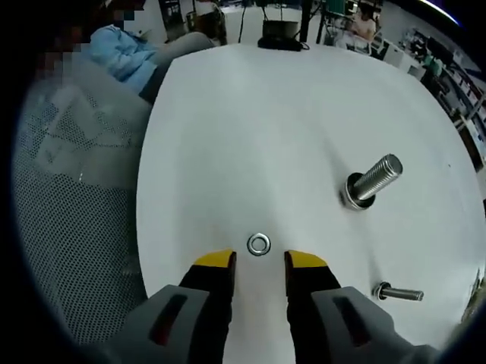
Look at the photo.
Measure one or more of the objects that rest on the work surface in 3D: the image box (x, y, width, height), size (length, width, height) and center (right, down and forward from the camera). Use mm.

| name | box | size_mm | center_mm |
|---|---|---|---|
| silver metal bolt | [340, 154, 63, 56] | [34, 29, 66] | [101, 4, 103] |

